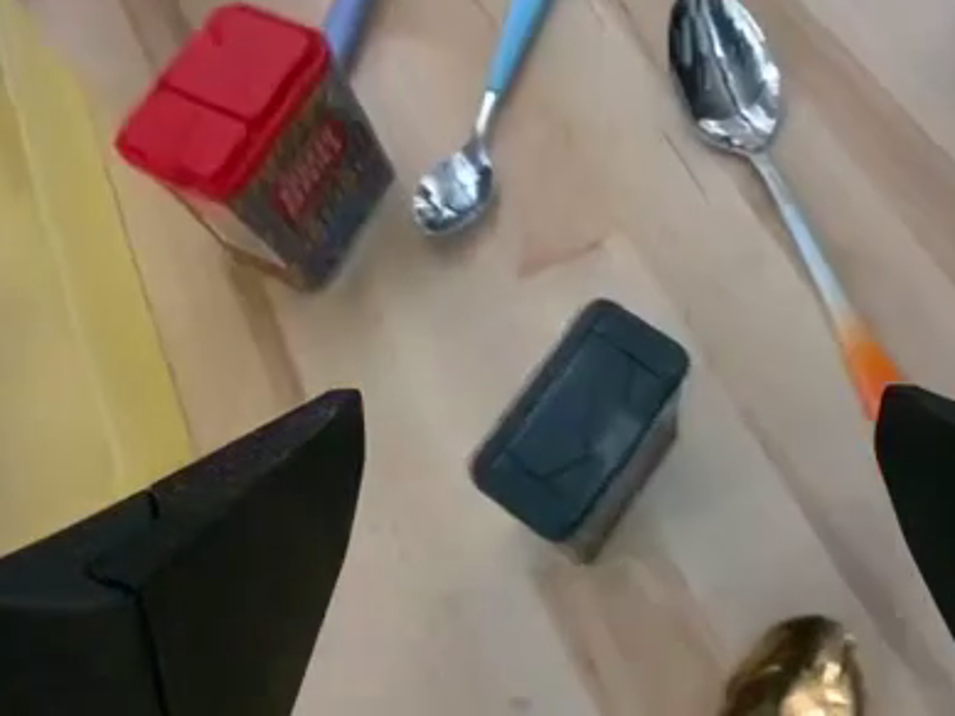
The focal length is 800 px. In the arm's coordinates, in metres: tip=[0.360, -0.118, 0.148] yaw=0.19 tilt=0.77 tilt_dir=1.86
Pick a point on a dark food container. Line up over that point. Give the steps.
Dark food container: at (572, 453)
Spot straight below the gripper: (632, 546)
Offset right in the picture ~ -0.013 m
Offset up in the picture ~ 0.013 m
Picture right, in the arm's axes = (cos(yaw), sin(yaw)) = (cos(0.19), sin(0.19)) = (0.982, 0.189)
Picture up, in the arm's axes = (-sin(yaw), cos(yaw)) = (-0.189, 0.982)
Move = offset right * picture right + offset up * picture up = -0.013 * (0.982, 0.189) + 0.013 * (-0.189, 0.982) = (-0.015, 0.010) m
New position = tip + move = (0.360, -0.118) + (-0.015, 0.010) = (0.345, -0.108) m
Length of the move = sqrt((-0.015)**2 + 0.010**2) = 0.018 m
Lined up already (within 0.02 m)? 0.018 < 0.02, so yes
